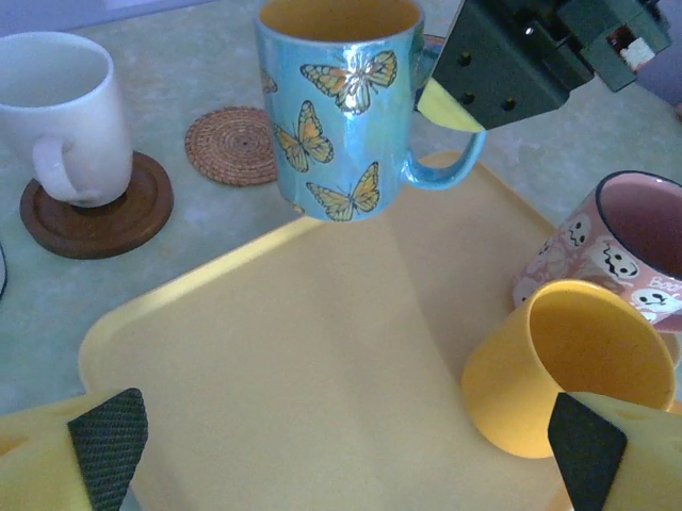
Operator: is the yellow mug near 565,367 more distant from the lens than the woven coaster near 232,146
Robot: no
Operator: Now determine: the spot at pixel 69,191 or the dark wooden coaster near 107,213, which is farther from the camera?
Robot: dark wooden coaster near 107,213
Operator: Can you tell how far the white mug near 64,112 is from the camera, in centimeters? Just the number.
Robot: 24.3
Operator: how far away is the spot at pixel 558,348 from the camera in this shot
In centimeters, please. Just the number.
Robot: 28.1
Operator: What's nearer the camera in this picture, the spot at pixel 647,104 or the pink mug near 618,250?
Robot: pink mug near 618,250
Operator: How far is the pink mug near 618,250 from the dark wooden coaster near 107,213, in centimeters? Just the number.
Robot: 35.2
